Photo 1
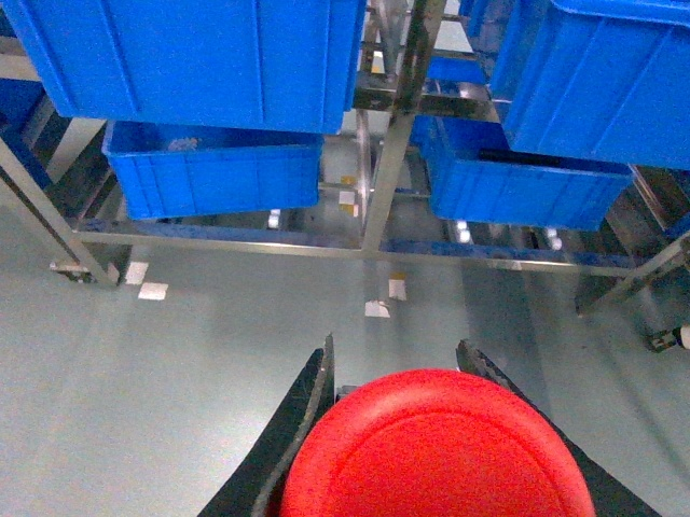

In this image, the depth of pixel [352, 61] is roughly eighteen inches.
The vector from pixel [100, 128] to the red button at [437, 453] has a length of forty-eight inches.
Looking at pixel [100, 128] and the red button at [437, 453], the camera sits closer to the red button at [437, 453].
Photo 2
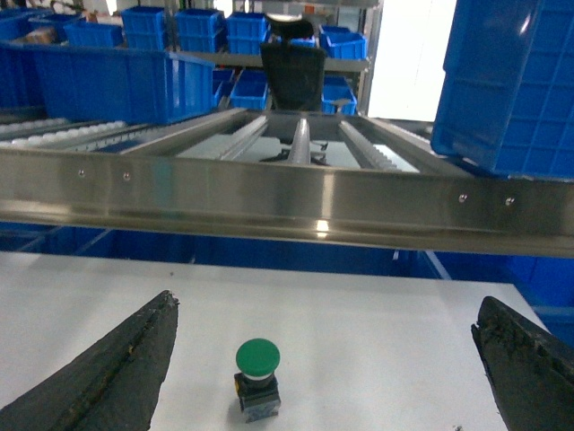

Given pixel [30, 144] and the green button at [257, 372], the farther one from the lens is pixel [30, 144].
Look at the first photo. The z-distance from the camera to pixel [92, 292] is forty-five inches.
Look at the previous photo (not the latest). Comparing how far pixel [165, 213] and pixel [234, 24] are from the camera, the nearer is pixel [234, 24].
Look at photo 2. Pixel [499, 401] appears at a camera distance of four inches.
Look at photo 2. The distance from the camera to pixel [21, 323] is seventeen inches.
